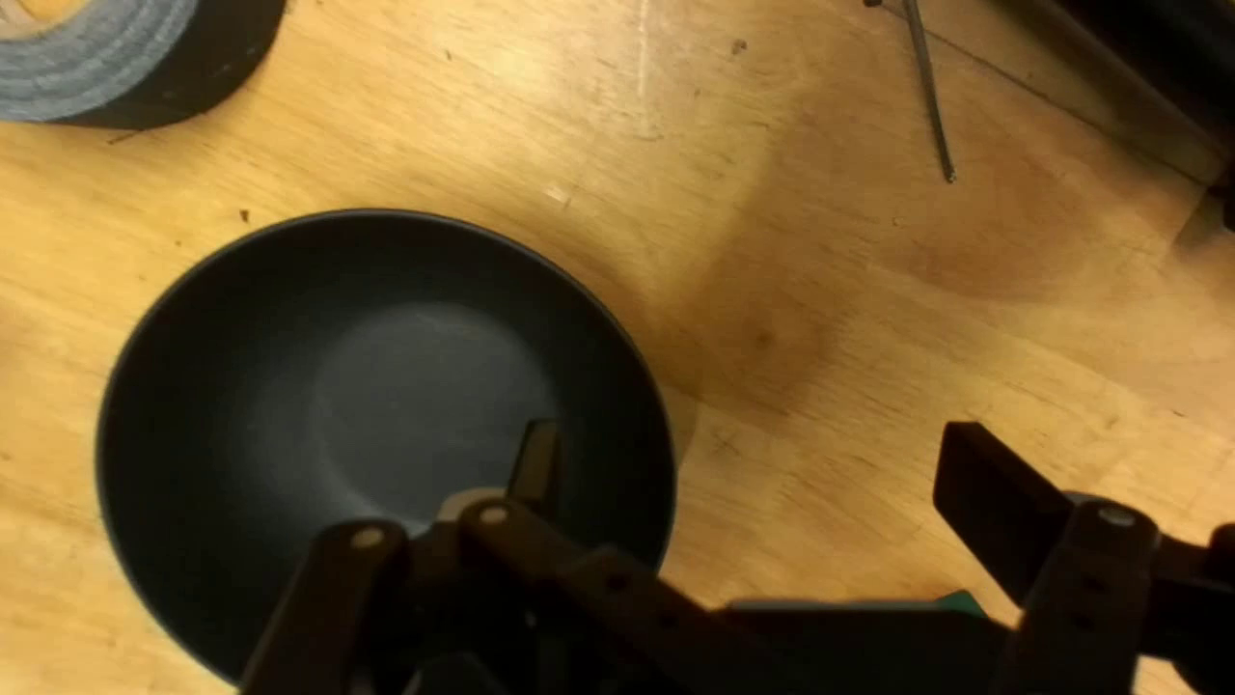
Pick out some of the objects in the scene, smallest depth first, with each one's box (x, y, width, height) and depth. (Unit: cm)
roll of tape: [0, 0, 285, 129], 20.4 cm
black bowl: [97, 210, 577, 472], 26.1 cm

